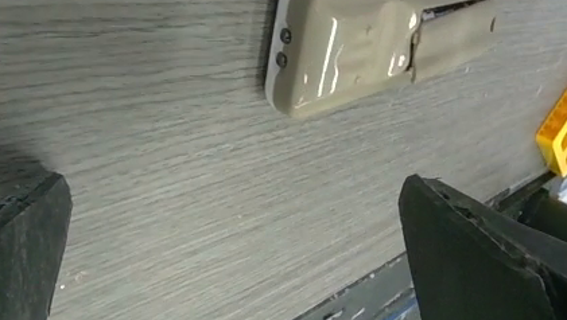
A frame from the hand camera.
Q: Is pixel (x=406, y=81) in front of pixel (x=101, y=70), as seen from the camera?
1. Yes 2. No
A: 2
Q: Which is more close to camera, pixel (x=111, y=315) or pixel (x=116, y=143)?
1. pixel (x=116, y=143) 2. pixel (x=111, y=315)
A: 1
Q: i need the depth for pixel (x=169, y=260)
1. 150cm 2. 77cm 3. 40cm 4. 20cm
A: 4
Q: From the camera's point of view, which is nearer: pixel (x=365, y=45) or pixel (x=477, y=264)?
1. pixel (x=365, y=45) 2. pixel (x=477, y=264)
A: 2
